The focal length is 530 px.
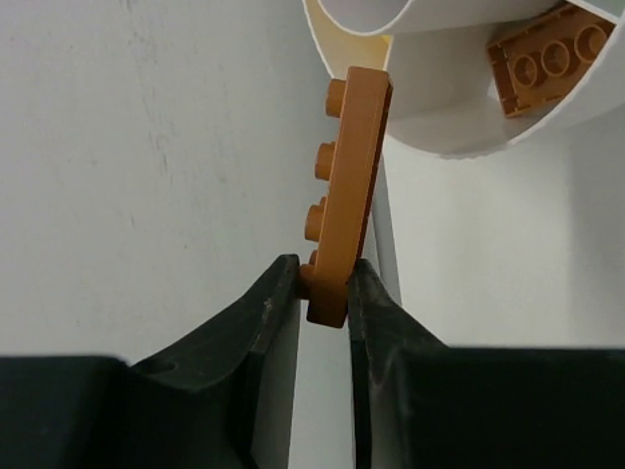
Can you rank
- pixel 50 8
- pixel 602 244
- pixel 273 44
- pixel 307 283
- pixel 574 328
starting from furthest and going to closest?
pixel 273 44, pixel 50 8, pixel 574 328, pixel 602 244, pixel 307 283

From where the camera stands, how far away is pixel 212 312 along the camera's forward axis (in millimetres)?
405

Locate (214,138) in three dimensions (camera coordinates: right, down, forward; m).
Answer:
(-0.070, -0.069, 0.379)

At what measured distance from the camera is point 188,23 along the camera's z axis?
353 mm

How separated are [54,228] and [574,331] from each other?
1.030 ft

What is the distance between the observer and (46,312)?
1.139 ft

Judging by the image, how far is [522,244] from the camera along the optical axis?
0.913 ft

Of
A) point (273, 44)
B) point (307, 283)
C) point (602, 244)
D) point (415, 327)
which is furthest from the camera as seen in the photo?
point (273, 44)

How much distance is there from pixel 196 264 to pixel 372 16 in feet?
0.865

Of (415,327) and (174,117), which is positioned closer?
(415,327)

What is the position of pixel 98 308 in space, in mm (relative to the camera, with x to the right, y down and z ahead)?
(-144, 50, 363)

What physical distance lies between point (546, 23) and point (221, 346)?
17.2cm

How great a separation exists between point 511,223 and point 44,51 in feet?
0.954

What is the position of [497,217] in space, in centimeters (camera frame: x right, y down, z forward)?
(10.4, -0.9, 28.8)

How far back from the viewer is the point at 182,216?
1.242ft

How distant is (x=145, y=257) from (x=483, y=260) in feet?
0.746

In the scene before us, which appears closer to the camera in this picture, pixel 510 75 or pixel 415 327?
pixel 415 327

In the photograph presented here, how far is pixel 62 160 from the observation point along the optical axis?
33.3cm

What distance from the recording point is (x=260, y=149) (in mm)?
397

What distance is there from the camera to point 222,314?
10.4 centimetres

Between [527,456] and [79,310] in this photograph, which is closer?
[527,456]

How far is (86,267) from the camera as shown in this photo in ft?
1.161

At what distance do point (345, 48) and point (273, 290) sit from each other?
138mm
